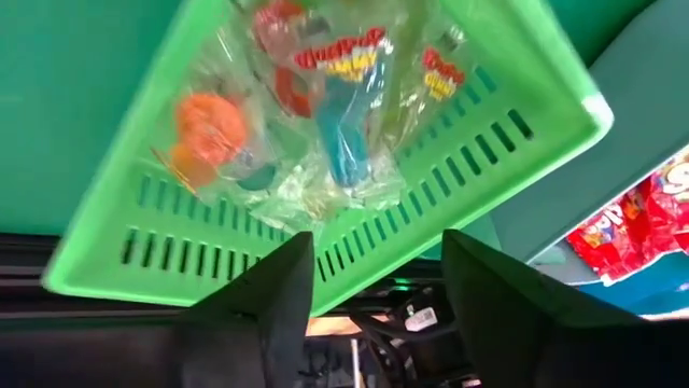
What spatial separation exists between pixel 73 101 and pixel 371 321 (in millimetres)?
250

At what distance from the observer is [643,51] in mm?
134

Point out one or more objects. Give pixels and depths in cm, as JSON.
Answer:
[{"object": "green basket", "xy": [324, 162], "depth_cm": 13.2}]

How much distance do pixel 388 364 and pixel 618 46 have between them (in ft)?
0.88

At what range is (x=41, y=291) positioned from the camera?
197mm

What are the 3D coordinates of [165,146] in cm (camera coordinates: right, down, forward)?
(-6.5, -1.7, 12.8)

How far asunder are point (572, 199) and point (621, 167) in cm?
2.3

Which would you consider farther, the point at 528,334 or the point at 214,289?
the point at 214,289

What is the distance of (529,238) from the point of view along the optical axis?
0.17 m

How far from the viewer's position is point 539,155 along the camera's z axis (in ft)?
0.39

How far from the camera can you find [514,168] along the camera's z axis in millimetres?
123

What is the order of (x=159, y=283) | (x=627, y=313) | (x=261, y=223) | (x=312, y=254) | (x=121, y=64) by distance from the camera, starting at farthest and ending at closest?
(x=261, y=223), (x=159, y=283), (x=121, y=64), (x=312, y=254), (x=627, y=313)

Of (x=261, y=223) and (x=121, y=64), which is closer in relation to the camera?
(x=121, y=64)

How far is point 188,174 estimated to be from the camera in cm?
13.2

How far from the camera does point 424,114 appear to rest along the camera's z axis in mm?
134

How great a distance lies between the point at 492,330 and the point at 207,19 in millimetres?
87

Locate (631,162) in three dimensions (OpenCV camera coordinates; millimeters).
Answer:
(106, -12, 128)

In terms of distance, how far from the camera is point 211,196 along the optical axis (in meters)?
0.15
